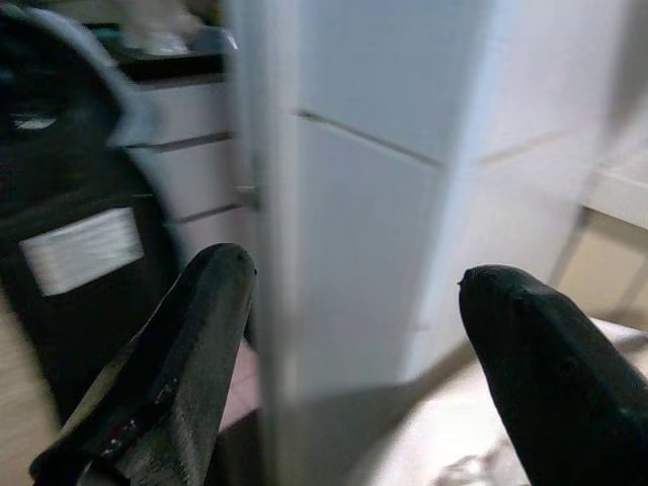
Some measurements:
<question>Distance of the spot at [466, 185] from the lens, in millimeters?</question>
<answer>204 mm</answer>
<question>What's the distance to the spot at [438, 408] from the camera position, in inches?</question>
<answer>10.1 in</answer>
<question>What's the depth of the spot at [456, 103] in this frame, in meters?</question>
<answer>0.192 m</answer>
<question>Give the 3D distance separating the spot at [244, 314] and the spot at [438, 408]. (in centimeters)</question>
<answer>20.4 cm</answer>
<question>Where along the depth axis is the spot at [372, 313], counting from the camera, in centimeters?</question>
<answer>29.2 cm</answer>
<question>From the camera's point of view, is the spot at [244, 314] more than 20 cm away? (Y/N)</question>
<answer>N</answer>
